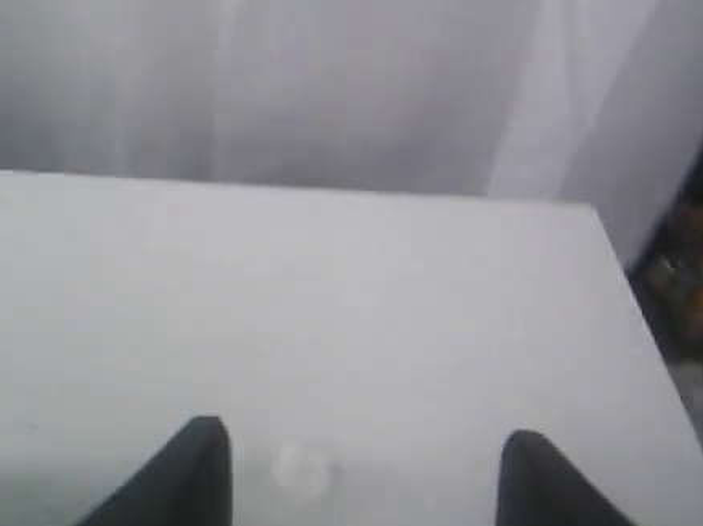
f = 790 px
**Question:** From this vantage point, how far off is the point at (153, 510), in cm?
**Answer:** 8.8 cm

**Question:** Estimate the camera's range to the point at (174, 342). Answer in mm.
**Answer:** 476 mm

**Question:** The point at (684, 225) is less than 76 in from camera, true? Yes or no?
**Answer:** yes

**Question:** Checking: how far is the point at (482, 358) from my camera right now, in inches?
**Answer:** 19.6 in

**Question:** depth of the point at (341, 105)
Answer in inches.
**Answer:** 24.7 in

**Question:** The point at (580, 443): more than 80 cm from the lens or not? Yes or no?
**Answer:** no

